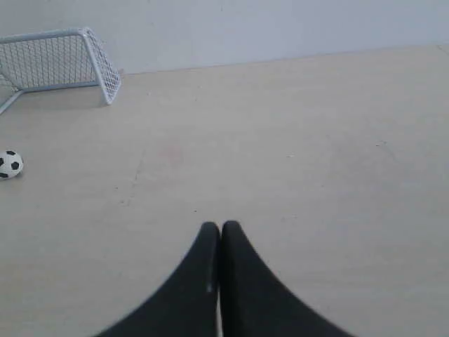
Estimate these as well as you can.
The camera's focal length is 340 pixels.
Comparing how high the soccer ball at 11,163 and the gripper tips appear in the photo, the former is higher.
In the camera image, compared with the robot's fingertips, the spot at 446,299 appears lower.
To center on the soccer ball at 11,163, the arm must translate left.
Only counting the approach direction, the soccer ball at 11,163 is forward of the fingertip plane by 30.0 centimeters.
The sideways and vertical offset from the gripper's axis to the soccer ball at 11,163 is 25.6 centimeters left and 8.8 centimeters down.
